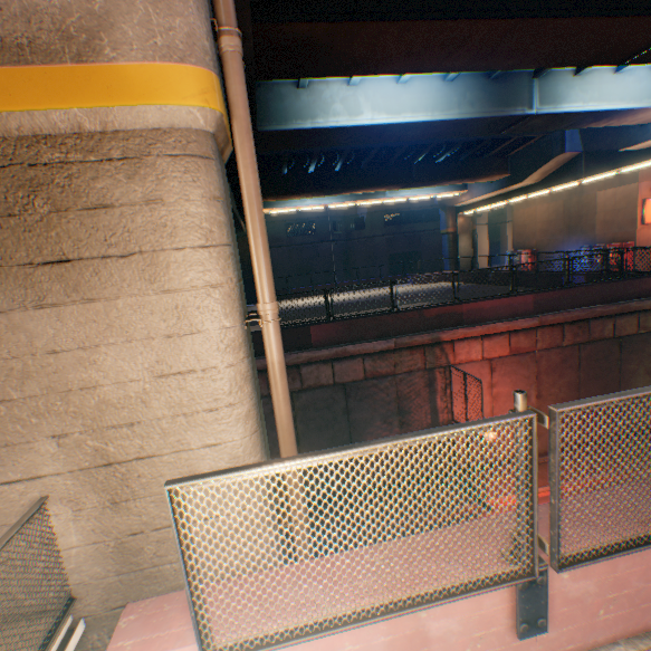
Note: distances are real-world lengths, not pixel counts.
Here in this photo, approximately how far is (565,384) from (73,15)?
1796cm

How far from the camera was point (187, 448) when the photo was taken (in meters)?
3.59

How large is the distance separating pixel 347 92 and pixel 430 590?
45.8ft

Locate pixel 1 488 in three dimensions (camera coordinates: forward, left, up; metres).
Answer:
(3.35, 3.05, -1.54)

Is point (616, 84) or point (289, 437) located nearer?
point (289, 437)

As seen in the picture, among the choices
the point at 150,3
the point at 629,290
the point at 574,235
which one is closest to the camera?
the point at 150,3

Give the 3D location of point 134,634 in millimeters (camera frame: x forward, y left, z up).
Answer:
(2392, 1285, -2082)

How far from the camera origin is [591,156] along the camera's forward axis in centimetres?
2073

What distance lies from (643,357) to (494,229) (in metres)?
41.5

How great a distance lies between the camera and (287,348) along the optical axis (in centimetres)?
1302

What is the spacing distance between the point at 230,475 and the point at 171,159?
274 cm

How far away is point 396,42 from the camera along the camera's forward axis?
7.89 meters

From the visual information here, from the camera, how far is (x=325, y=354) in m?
12.9

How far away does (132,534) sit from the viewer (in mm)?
3629

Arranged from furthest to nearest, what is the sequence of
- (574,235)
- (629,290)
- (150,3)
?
(574,235) > (629,290) > (150,3)

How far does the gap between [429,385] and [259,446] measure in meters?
11.3

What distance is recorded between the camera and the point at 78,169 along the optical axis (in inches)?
120

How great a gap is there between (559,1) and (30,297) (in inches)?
435

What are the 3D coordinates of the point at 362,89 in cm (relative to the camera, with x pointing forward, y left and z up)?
(1239, -127, 814)

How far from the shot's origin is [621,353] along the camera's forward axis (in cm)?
1532

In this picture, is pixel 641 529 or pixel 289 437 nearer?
pixel 641 529

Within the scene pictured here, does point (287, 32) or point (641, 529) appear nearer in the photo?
point (641, 529)

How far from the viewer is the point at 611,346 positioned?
599 inches
